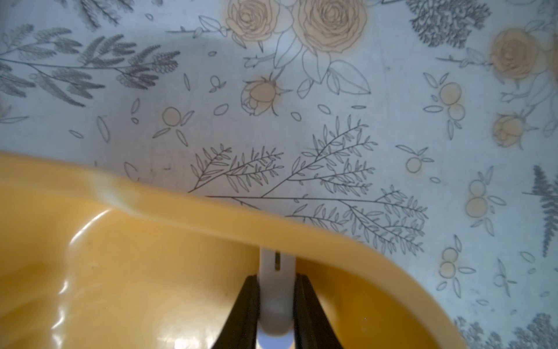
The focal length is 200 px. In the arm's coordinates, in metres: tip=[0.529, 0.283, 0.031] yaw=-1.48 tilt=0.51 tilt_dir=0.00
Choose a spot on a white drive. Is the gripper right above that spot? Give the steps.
White drive: at (276, 263)
Going straight down, the gripper lands at: (277, 286)
Offset right in the picture ≈ -0.001 m
Offset up in the picture ≈ 0.014 m
Picture right, in the arm's axes = (cos(yaw), sin(yaw)) = (cos(-1.48), sin(-1.48)) = (0.091, -0.996)
Picture up, in the arm's axes = (-sin(yaw), cos(yaw)) = (0.996, 0.091)
Move = offset right × picture right + offset up × picture up = -0.001 × (0.091, -0.996) + 0.014 × (0.996, 0.091) = (0.014, 0.002) m
Goal = tip + move = (0.529, 0.283) + (0.014, 0.002) = (0.543, 0.285) m
Distance to move = √(0.014² + 0.002²) = 0.014 m
Lined up (within 0.02 m)? 0.014 < 0.02, so yes
